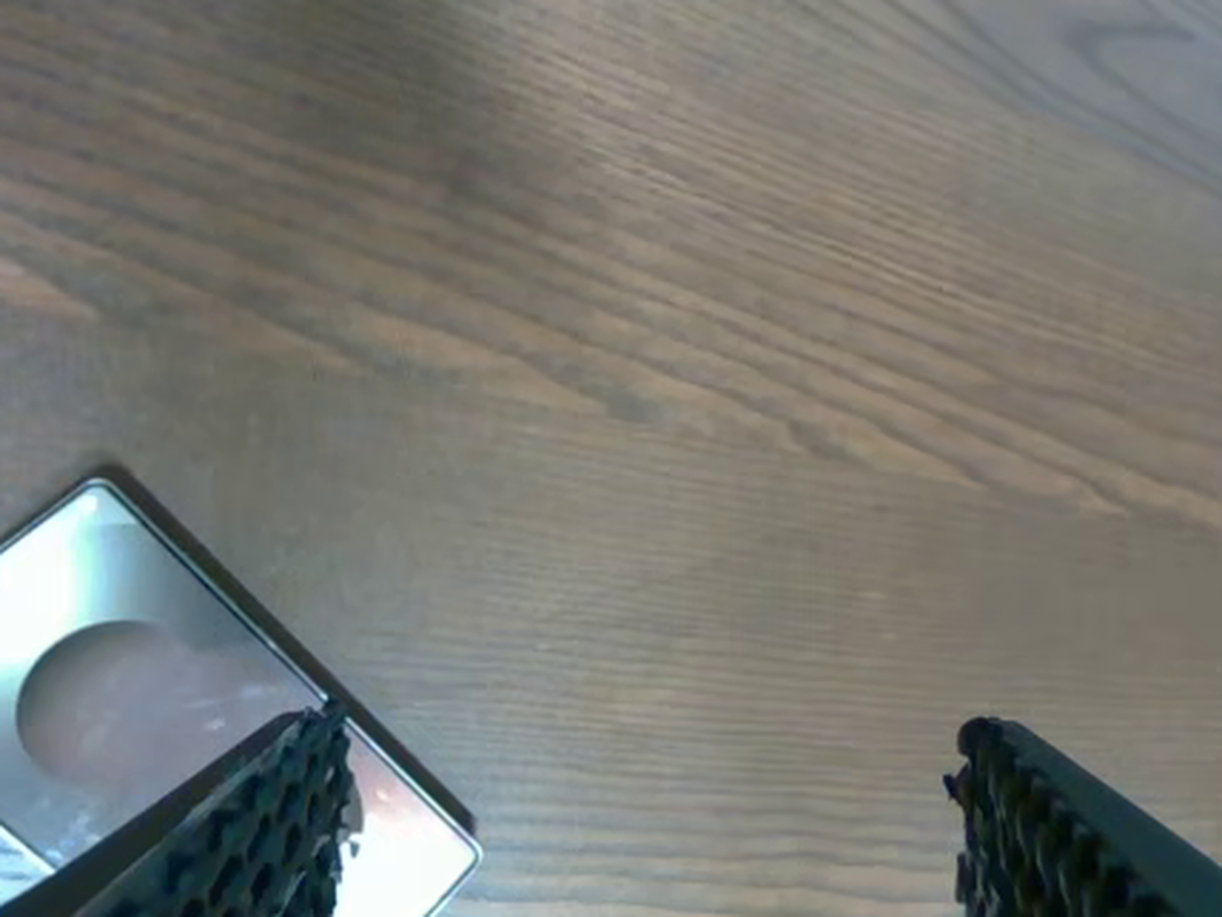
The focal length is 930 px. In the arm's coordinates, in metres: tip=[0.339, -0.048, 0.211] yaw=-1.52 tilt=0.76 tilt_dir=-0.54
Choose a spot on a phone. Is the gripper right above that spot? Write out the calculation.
Phone: pixel (78, 673)
Spot straight below the gripper: (337, 643)
Offset right in the image ≈ -0.067 m
Offset up in the image ≈ -0.007 m
Image right, in the arm's axes = (cos(yaw), sin(yaw)) = (cos(-1.52), sin(-1.52)) = (0.051, -0.999)
Image up, in the arm's axes = (-sin(yaw), cos(yaw)) = (0.999, 0.051)
Move = offset right × image right + offset up × image up = -0.067 × (0.051, -0.999) + (-0.007) × (0.999, 0.051) = (-0.010, 0.067) m
Target = tip + move = (0.339, -0.048) + (-0.010, 0.067) = (0.329, 0.019) m
Distance to move = √((-0.010)² + 0.067²) = 0.068 m
Lined up (within 0.02 m)? 0.068 ≥ 0.02, so no
